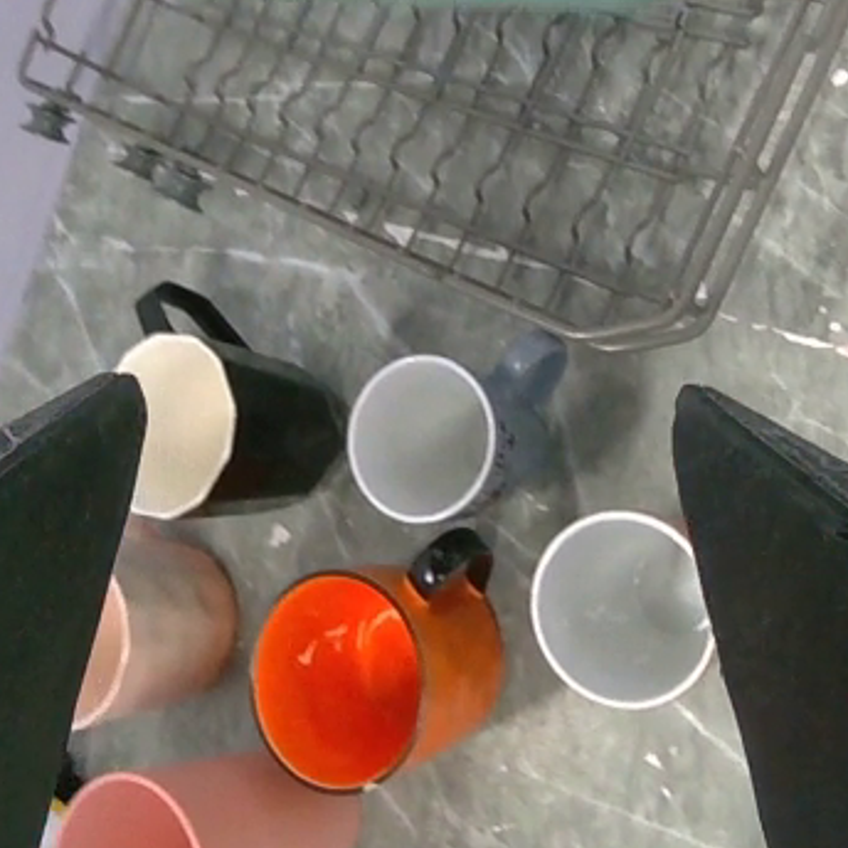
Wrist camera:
<question>Approaching the pink tumbler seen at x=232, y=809 to sweep it over to the mug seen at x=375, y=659: come at it from the right or left, in camera terms?</question>
<answer>left</answer>
<question>One person says the pink tumbler is left of the mug in the camera view; another says right. Which word did the correct person use: left or right?</question>
<answer>left</answer>
<question>Should someone behind the camera, looking the same way, grab the rack seen at x=578, y=168 with their left or right hand if they want to reach across their body?</question>
<answer>left</answer>
<question>Which side of the frame, left or right, is free of the rack seen at x=578, y=168?</question>
<answer>left</answer>
